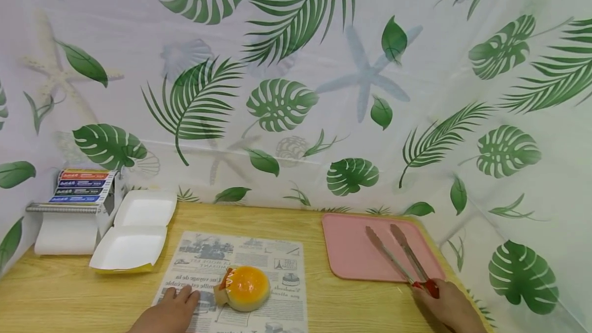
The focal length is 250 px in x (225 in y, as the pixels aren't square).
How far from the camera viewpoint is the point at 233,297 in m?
0.487

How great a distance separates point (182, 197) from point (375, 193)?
21.45 inches

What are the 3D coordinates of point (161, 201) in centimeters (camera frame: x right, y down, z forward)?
(-35.3, 10.1, 66.0)

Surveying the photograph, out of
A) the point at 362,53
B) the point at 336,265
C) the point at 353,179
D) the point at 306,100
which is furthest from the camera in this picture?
the point at 353,179

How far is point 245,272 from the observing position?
517 millimetres

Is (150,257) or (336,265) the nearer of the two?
(150,257)

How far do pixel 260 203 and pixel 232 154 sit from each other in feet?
0.634

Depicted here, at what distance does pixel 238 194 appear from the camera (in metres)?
0.693

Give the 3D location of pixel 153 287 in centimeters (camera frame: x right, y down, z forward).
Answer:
(-28.5, 26.7, 50.0)

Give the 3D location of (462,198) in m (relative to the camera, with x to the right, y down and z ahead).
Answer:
(0.441, 0.093, 0.683)

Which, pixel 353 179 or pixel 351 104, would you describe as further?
pixel 353 179

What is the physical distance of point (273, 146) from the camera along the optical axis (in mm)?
611

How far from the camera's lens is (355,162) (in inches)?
25.91

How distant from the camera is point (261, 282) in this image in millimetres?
512

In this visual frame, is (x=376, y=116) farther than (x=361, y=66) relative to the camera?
Yes

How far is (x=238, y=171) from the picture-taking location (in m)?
0.652

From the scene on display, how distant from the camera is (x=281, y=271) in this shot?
0.585 metres

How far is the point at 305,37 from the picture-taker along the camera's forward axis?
1.523ft

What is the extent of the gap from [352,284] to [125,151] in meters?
0.634

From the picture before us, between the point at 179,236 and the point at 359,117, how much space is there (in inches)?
20.92

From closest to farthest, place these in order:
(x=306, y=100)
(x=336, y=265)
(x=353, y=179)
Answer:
(x=306, y=100)
(x=336, y=265)
(x=353, y=179)

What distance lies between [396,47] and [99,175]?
703 millimetres

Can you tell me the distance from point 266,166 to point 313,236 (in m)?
0.250
